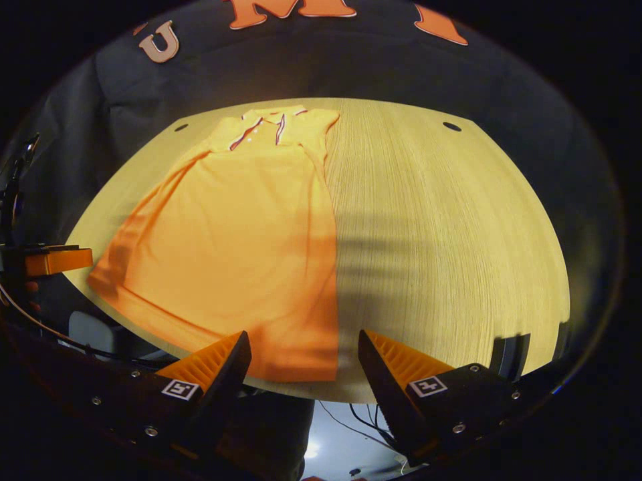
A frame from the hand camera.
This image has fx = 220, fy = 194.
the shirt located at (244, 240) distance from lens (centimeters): 22
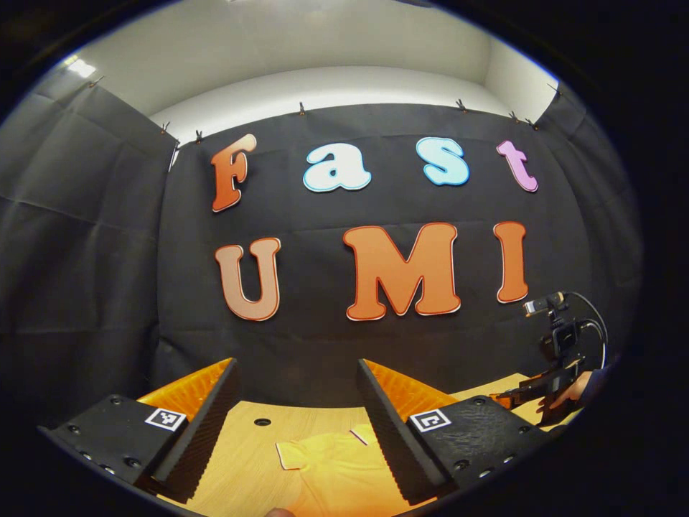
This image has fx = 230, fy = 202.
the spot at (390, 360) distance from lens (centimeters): 72
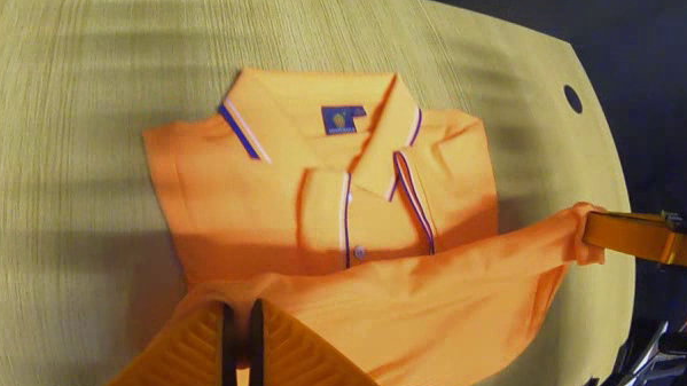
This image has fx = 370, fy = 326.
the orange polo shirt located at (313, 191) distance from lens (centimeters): 26
